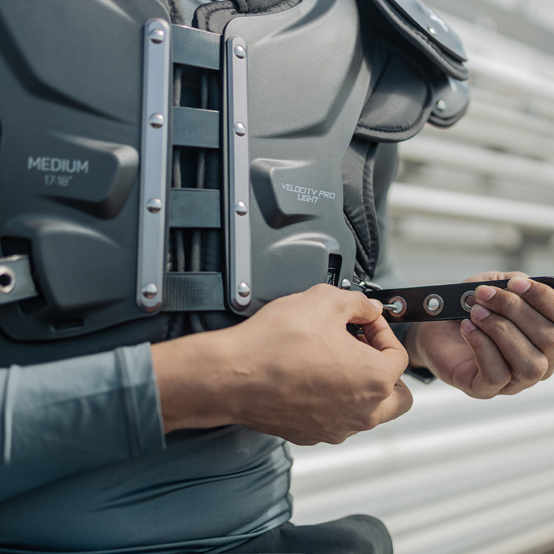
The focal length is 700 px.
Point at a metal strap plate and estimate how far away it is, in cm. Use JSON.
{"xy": [154, 165], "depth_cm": 51.6}
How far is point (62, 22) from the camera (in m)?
0.51
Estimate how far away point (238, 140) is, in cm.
54.2
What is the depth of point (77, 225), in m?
0.50
